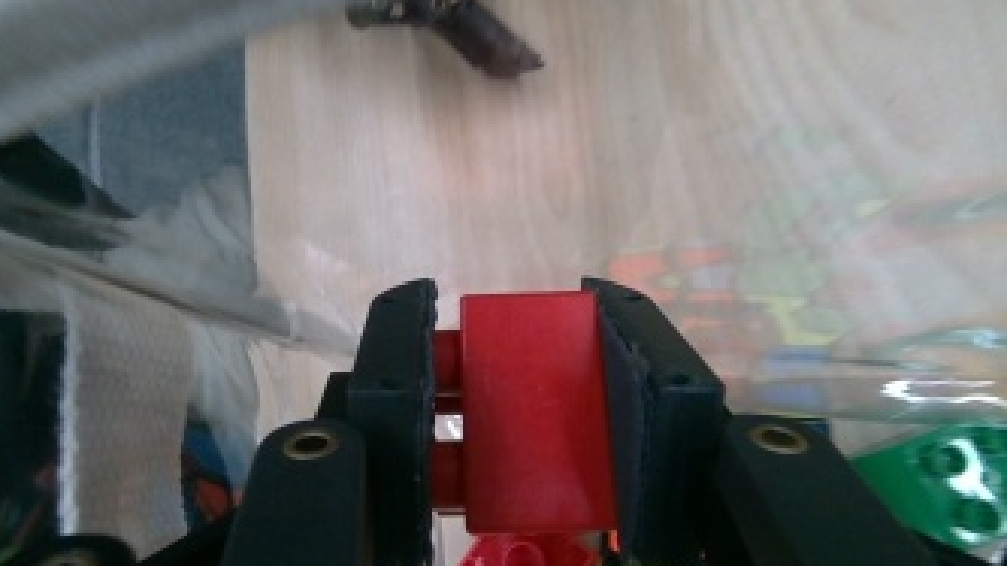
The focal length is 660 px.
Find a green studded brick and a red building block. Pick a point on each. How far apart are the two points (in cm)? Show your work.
Green studded brick: at (978, 482), depth ≈ 18.2 cm
Red building block: at (539, 413), depth ≈ 9.1 cm
Offset in the image plane ≈ 13.9 cm
Depth offset = 18.2 - 9.1 = 9.1 cm
Total distance = √(offset in the image plane² + depth offset²) = √(13.9² + 9.1²) = 16.6 cm
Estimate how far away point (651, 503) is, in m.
0.08
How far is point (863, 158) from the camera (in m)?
0.23
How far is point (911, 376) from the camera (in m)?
0.21
